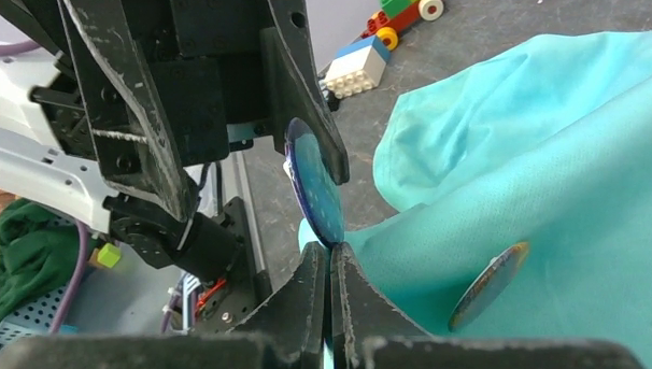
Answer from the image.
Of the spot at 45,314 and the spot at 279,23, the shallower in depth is the spot at 279,23.
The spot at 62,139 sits 33.5 centimetres from the camera.
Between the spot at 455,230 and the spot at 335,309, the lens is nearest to the spot at 335,309.
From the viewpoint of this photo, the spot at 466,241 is 22.2 centimetres away.
